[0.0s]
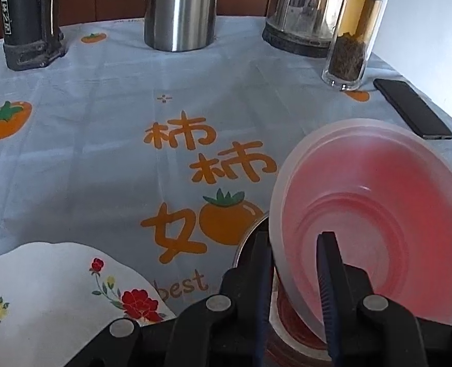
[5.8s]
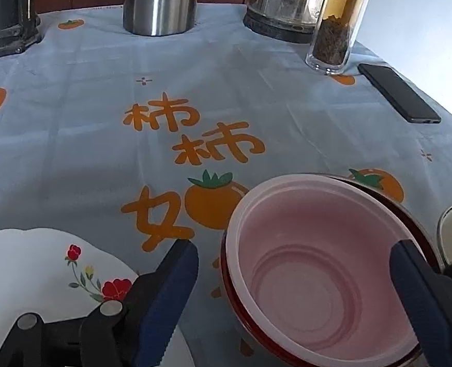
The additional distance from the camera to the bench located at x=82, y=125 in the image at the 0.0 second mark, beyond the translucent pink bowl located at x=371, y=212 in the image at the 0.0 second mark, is 7.1 inches.
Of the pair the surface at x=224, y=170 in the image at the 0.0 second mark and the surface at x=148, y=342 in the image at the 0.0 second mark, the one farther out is the surface at x=224, y=170 in the image at the 0.0 second mark.
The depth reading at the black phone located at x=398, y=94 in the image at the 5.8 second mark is 16.7 inches.
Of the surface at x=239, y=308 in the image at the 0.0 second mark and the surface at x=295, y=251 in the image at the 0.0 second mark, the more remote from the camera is the surface at x=295, y=251 in the image at the 0.0 second mark.
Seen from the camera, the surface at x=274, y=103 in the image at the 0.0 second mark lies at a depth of 16.2 inches.
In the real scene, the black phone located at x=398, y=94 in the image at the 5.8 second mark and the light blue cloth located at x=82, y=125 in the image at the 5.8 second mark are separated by 17.2 inches, point to point.
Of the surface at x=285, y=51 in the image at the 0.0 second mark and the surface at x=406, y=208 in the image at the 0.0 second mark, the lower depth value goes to the surface at x=406, y=208 in the image at the 0.0 second mark.
